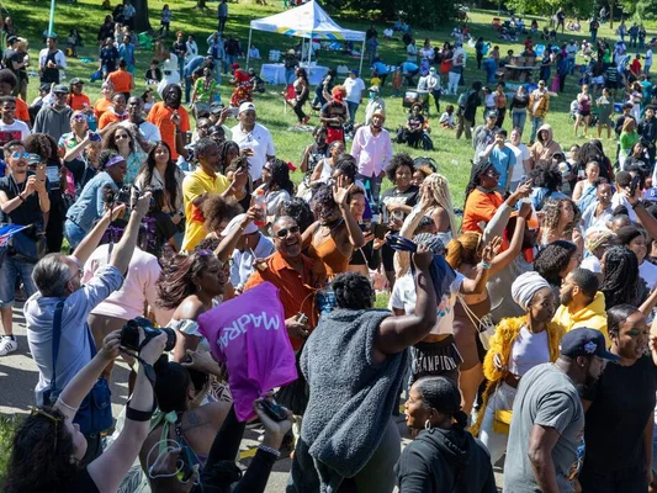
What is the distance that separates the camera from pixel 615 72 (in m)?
34.9

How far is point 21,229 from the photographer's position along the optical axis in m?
8.30

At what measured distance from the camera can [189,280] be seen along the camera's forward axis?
6.07 metres

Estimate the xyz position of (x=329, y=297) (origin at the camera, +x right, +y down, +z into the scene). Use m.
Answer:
(0.01, 0.30, 6.07)

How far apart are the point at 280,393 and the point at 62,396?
249 cm

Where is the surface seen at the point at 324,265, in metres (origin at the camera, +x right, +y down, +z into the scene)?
(-0.03, 0.14, 7.34)

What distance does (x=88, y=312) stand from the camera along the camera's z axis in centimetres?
569

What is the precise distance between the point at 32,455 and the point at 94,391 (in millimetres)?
1751

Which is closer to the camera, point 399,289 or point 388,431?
point 388,431

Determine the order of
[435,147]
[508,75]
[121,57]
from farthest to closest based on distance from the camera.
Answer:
[508,75]
[121,57]
[435,147]

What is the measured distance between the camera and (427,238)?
6332mm

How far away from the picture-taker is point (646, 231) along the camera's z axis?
29.4 feet

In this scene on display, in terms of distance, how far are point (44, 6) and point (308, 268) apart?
114 ft

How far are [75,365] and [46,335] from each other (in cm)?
23

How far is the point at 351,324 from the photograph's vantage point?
5.16 metres

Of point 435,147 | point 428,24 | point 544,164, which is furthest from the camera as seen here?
point 428,24

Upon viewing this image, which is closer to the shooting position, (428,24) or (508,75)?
(508,75)

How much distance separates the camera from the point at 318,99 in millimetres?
25327

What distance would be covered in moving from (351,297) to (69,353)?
1.61 m

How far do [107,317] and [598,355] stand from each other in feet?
11.4

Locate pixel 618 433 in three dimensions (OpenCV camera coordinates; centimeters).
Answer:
(151, 97, 544)

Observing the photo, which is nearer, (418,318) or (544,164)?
(418,318)

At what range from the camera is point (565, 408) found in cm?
494
